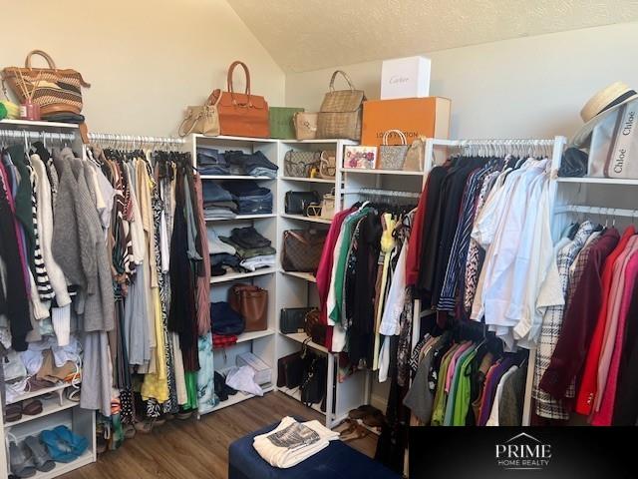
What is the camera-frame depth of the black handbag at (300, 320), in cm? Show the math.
Edges: (280, 310), (316, 309)
Real size across the view ≈ 24.6 cm
Size in the image = √((316 − 280)² + (310 − 309)²) = 36 px
Focal length ≈ 510 px
Depth = focal length × real size / size in the image = 510 × 24.6 / 36 = 348.5 cm
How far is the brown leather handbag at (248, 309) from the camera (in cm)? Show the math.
Edges: (248, 284), (248, 332)
Real size across the view ≈ 32.7 cm
Size in the image = 332 − 284 = 48 px
Depth = focal length × real size / size in the image = 510 × 32.7 / 48 = 347.4 cm
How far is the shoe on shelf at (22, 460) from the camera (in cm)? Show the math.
Edges: (10, 441), (29, 477)
Real size across the view ≈ 20.6 cm
Size in the image = √((29 − 10)² + (477 − 441)²) = 41 px
Depth = focal length × real size / size in the image = 510 × 20.6 / 41 = 256.2 cm
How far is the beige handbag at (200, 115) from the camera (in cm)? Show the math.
Edges: (215, 89), (215, 135)
Real size across the view ≈ 26.5 cm
Size in the image = 135 − 89 = 46 px
Depth = focal length × real size / size in the image = 510 × 26.5 / 46 = 293.8 cm
